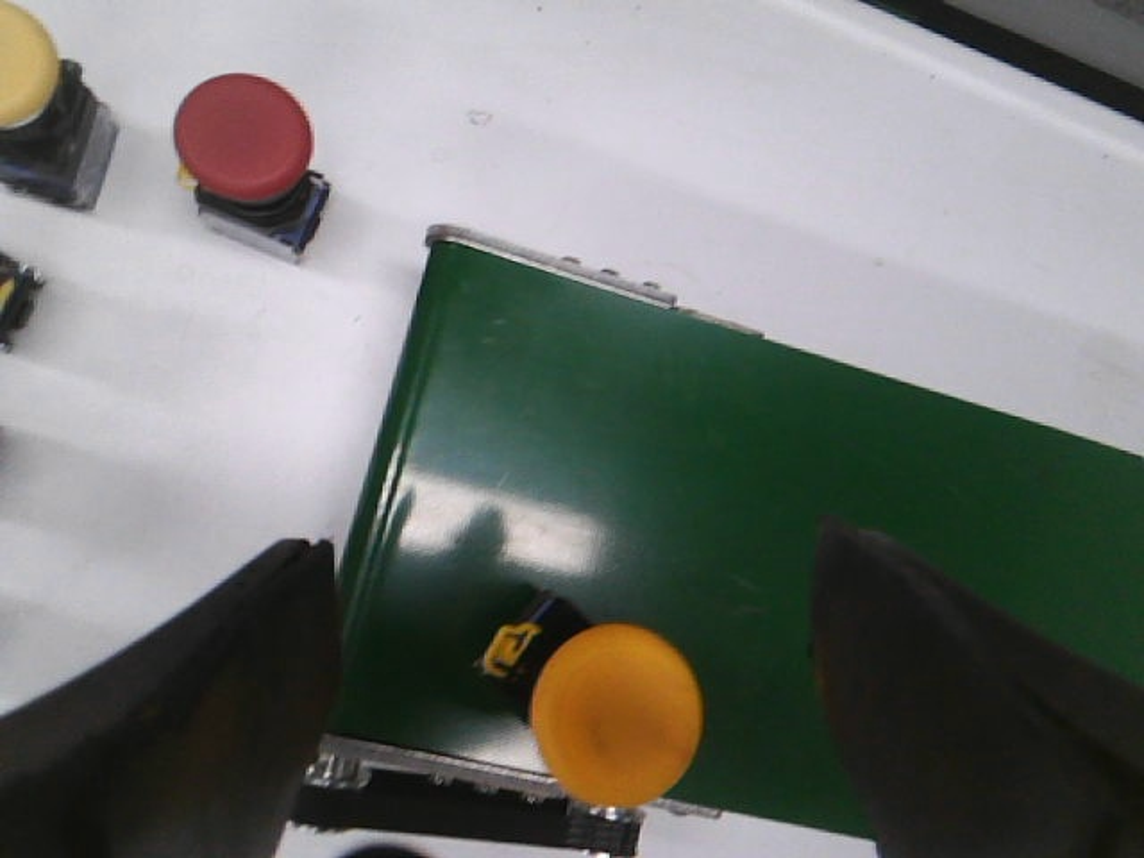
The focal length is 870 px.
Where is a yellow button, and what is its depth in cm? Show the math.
Position in the image: (617, 698)
Endpoints: (531, 715), (701, 715)
Apparent size = 701 - 531 = 170 px
Actual size ≈ 4.1 cm
Distance = focal length * actual size / apparent size = 870 * 4.1 / 170 = 21.0 cm
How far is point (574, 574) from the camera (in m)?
0.27
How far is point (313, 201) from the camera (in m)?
0.30
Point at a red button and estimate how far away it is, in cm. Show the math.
Position in the image: (243, 138)
Endpoints: (198, 182), (288, 93)
Apparent size = sqrt((288 - 198)^2 + (182 - 93)^2) = 127 px
Actual size ≈ 3.7 cm
Distance = focal length * actual size / apparent size = 870 * 3.7 / 127 = 25.3 cm
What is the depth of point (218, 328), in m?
0.32
